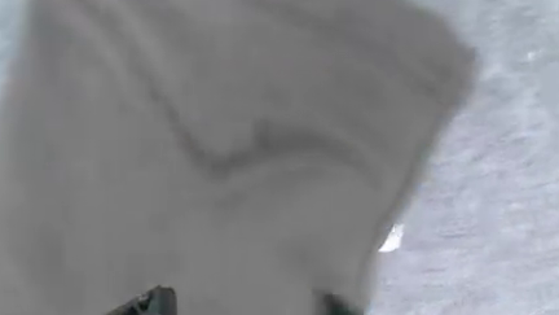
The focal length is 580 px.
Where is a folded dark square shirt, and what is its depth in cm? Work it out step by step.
Location: (221, 134)
Endpoints: (4, 86), (394, 221)
Span in pixels = sqrt((394 - 4)^2 + (221 - 86)^2) = 413 px
Physical span: about 18.8 cm
Distance from the camera = focal length * physical span / span in pixels = 580 * 18.8 / 413 = 26.4 cm
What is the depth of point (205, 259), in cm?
26.8
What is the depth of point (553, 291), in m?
0.313
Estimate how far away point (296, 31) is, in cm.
26.2
